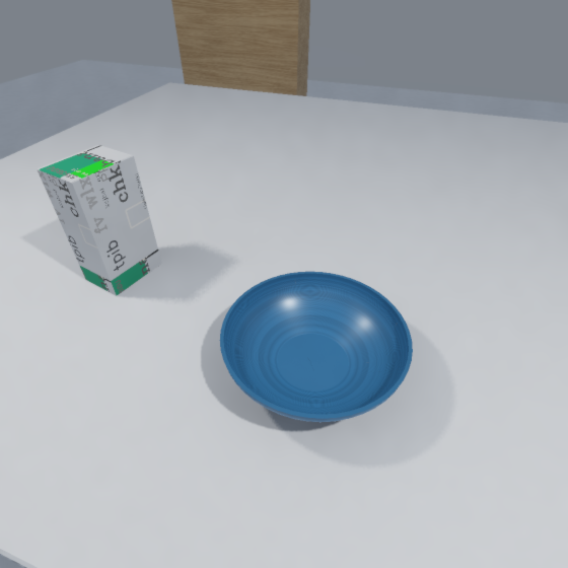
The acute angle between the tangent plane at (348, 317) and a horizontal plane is 33°.
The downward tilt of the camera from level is 41°.
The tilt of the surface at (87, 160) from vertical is 90°.
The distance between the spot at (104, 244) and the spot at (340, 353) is 24.8 centimetres.
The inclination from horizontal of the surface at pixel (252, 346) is 33°.
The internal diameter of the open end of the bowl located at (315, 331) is 15.0 centimetres.
